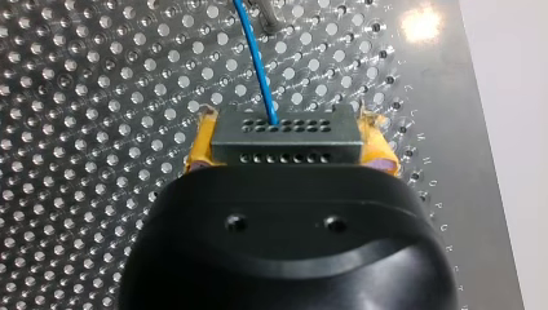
Is the point at <151, 41> less than 0.6 m from the camera? -> yep
From the camera, how far is the point at <498, 38>? -> 0.290 m
How far from the camera would you say the point at <116, 21> is? -> 0.296 m
Distance of the point at <425, 144> from camera < 0.73 m? -> yep
what is distance of the point at <489, 194> to the camera -> 0.314 m
the depth at the point at <539, 146>? -> 0.307 m
